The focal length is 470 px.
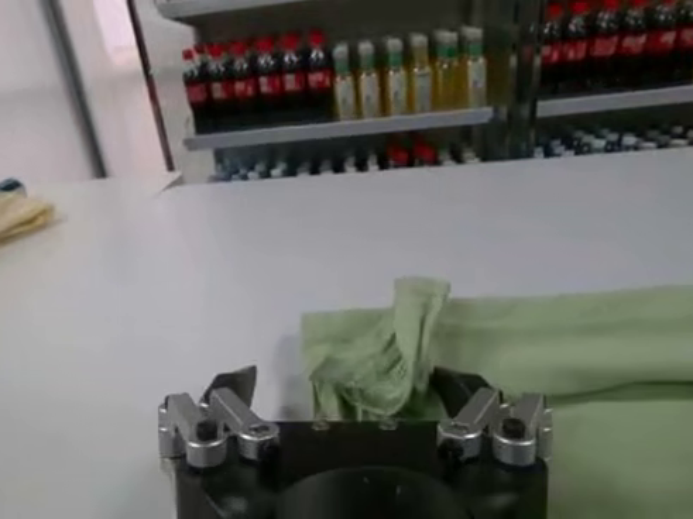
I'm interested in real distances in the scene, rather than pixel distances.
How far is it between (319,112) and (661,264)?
3.680 ft

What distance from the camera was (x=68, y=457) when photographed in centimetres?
21.9

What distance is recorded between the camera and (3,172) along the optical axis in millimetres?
1640

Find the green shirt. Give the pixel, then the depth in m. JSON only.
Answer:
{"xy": [599, 381], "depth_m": 0.238}

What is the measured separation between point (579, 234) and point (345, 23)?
1.32m

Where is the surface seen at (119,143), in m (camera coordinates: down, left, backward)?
(-0.509, 0.997, -1.972)

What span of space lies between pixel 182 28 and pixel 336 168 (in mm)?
708

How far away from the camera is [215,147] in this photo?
133.7cm

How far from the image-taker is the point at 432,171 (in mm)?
566

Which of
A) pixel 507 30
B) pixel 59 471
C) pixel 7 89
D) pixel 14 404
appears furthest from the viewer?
pixel 7 89

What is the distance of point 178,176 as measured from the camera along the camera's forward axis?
0.66 m

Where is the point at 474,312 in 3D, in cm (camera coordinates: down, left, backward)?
(3.3, -7.9, -29.3)

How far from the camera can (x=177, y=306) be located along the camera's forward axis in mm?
338

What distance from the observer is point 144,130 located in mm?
1945

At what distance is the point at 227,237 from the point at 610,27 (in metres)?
1.27

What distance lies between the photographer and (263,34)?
1.49 metres

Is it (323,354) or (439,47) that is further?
(439,47)

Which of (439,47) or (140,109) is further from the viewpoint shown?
(140,109)
